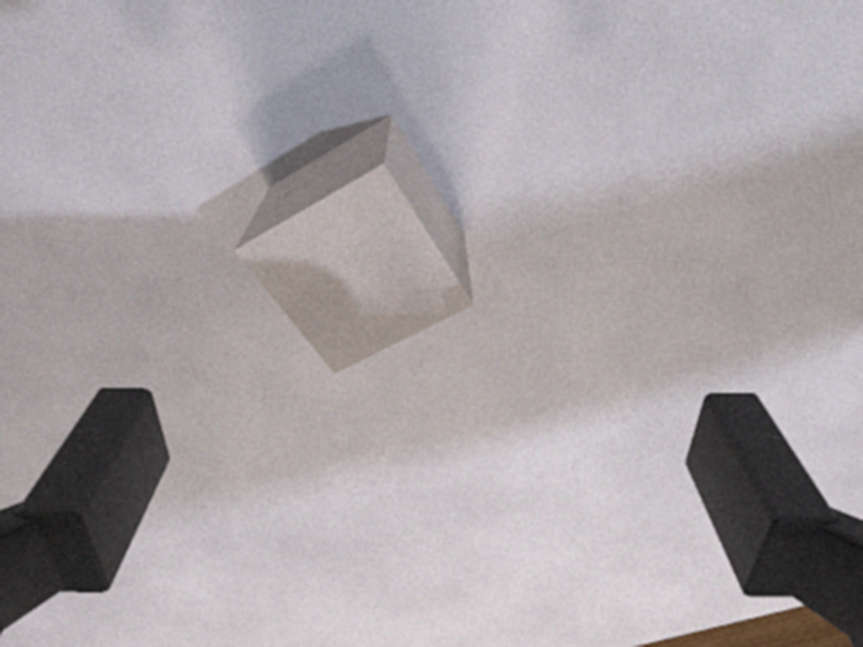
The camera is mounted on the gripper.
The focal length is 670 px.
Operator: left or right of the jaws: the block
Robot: left
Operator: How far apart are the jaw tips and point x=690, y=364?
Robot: 17.2 cm
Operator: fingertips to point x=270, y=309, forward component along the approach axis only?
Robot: 11.6 cm
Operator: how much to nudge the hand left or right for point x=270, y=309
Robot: left by 6.0 cm
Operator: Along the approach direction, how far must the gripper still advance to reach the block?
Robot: 6.9 cm
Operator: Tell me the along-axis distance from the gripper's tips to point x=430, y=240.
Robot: 6.9 cm
